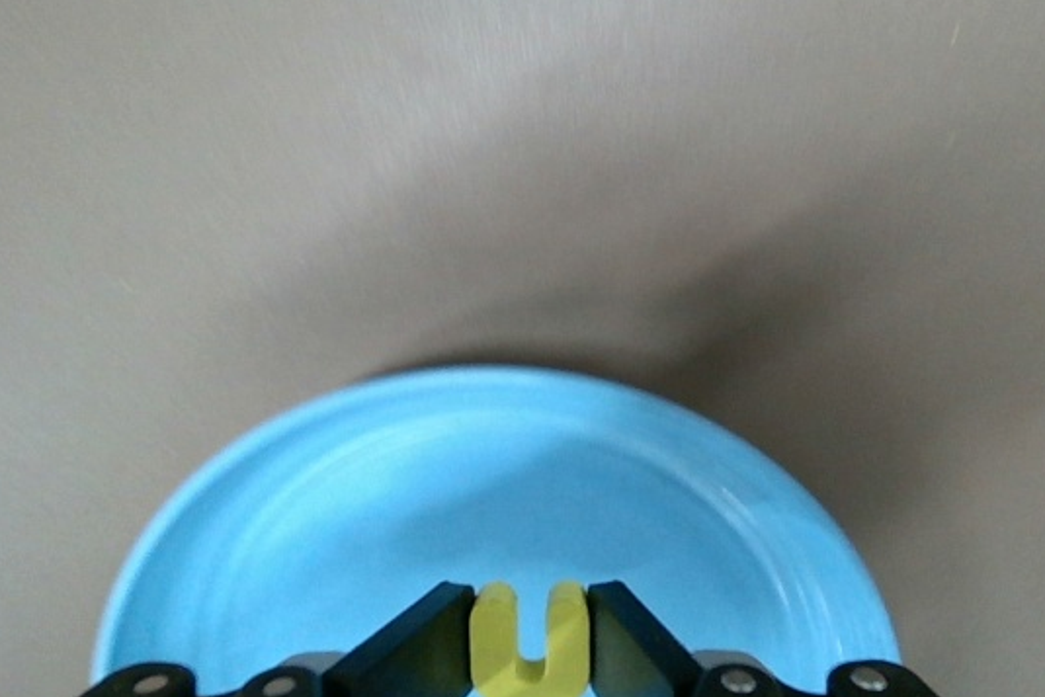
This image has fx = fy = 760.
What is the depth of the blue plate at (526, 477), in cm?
17.2
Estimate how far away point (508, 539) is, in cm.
19.2
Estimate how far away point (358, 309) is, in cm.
18.5
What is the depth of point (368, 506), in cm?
19.0
